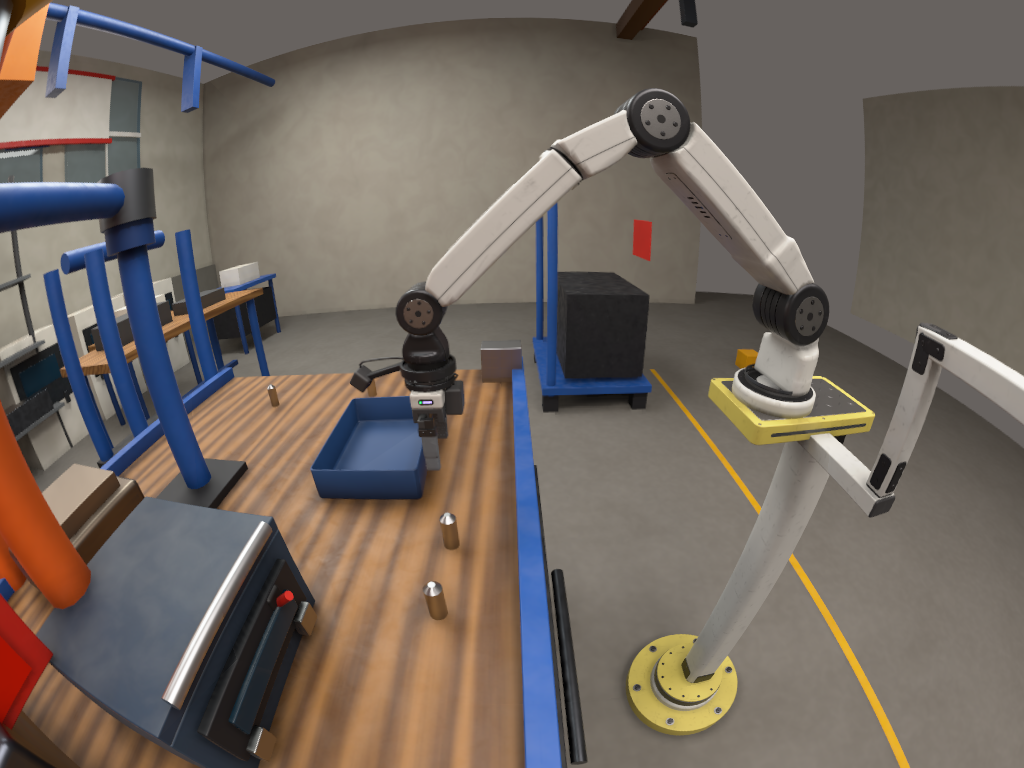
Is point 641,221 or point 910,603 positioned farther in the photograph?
point 641,221

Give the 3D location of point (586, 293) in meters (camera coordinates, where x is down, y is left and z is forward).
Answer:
(-0.545, -0.449, 2.387)

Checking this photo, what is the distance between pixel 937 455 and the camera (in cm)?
176.8

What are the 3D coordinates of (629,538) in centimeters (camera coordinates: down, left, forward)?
(65.6, -49.9, 159.8)

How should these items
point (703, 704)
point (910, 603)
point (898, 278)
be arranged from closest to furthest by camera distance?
point (703, 704) → point (910, 603) → point (898, 278)

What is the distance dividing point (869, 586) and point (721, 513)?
824 millimetres

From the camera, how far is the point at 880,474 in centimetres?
33.2

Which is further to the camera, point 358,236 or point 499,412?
point 358,236

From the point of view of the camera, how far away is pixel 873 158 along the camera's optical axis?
167.61 inches

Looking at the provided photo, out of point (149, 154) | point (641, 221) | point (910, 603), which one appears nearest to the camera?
point (910, 603)

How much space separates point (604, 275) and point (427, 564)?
9.429 ft

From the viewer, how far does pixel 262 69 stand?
3.92 m

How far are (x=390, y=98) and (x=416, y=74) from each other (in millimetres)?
477

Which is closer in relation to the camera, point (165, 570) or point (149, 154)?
point (165, 570)

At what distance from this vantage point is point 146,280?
1.439ft

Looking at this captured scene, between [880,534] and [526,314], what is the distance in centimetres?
428.1

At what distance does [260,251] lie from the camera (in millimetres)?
5106

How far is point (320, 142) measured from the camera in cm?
451.5

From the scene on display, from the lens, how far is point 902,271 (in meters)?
4.22

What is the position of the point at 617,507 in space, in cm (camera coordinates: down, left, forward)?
(57.2, -48.8, 178.5)

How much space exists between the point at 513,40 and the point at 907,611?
21.267 ft

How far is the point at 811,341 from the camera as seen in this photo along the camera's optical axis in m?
0.45

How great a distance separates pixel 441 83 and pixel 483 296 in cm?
304.4
